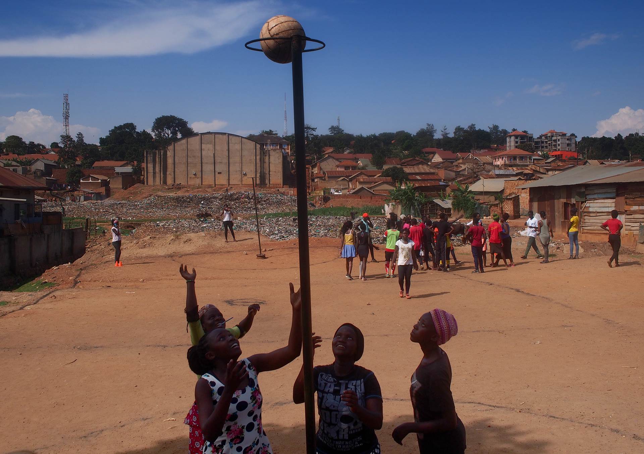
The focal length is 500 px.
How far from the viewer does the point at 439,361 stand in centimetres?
313

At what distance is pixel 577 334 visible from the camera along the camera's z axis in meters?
8.16

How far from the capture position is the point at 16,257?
815 inches

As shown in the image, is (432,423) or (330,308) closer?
(432,423)

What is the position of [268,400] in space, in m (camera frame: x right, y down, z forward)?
(-0.65, 2.09, 6.03)

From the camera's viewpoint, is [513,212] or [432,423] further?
[513,212]

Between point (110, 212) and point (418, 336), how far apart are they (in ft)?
155

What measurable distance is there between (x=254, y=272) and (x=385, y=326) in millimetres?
8262

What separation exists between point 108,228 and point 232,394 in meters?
34.2

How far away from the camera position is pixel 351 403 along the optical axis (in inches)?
112

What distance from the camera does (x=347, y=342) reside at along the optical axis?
10.2 feet

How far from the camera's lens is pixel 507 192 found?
39125 mm

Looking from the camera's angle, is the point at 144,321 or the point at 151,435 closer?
the point at 151,435

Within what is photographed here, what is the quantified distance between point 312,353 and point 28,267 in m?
22.4

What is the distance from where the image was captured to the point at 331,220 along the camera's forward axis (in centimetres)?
3197

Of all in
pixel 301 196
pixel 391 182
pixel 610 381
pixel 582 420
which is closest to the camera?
pixel 301 196

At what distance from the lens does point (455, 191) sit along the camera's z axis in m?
35.1

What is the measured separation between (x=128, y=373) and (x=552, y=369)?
5836 millimetres

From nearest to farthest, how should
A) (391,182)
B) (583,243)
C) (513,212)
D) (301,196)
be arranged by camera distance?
(301,196) → (583,243) → (513,212) → (391,182)

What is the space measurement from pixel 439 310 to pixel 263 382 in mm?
3992

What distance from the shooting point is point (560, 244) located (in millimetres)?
19578

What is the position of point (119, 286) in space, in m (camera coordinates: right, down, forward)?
(-5.75, 1.70, 14.29)

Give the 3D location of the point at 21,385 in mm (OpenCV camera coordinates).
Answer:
(-4088, 2164, 6836)
